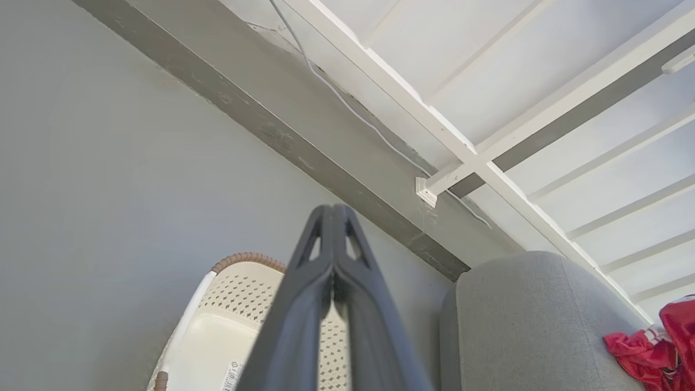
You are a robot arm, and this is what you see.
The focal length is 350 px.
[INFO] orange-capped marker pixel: not in view
